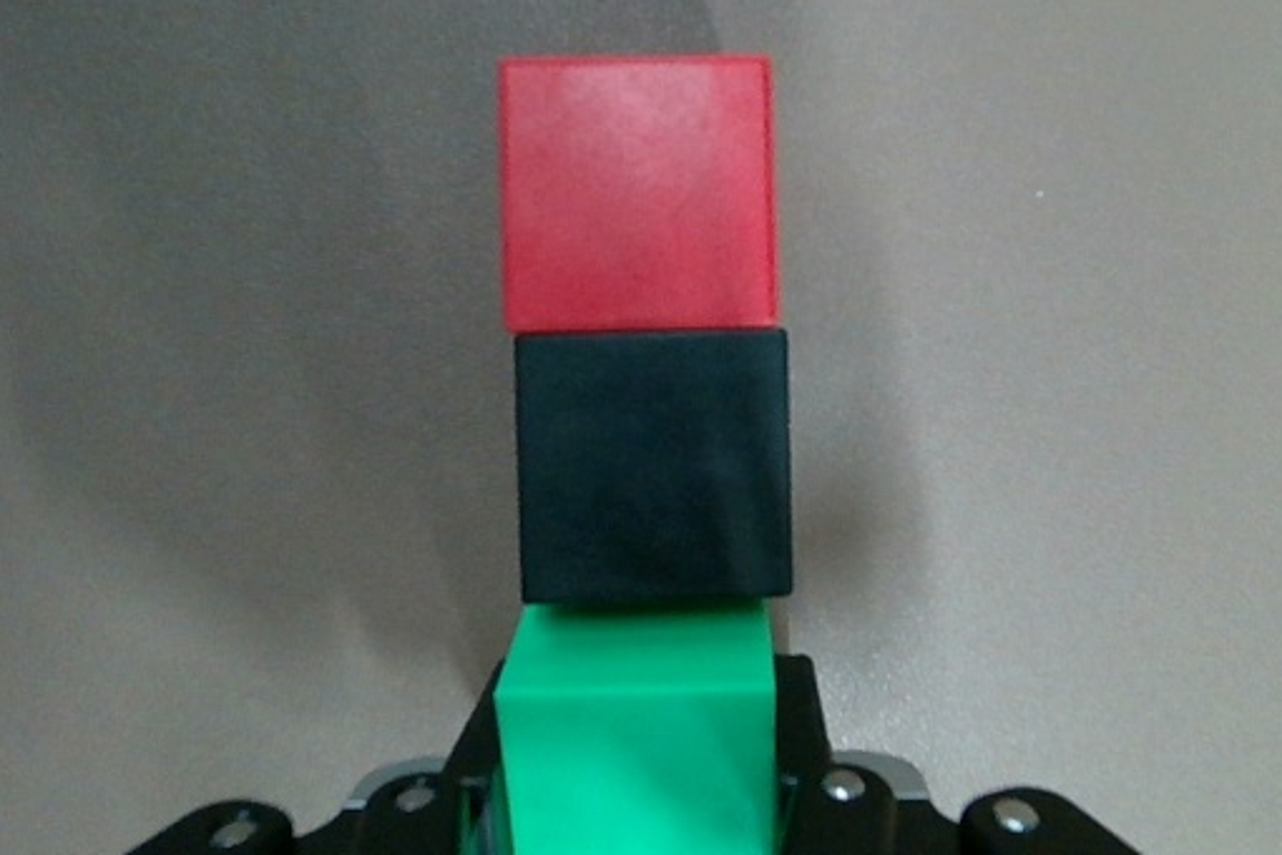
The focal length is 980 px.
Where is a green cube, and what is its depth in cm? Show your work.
Position in the image: (637, 712)
Edges: (505, 759), (774, 753)
Apparent size = sqrt((774 - 505)^2 + (759 - 753)^2) = 269 px
Real size: about 3.3 cm
Depth = focal length * real size / apparent size = 980 * 3.3 / 269 = 12.0 cm
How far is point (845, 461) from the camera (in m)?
0.165
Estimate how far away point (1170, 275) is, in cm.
16.8
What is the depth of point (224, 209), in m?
0.155
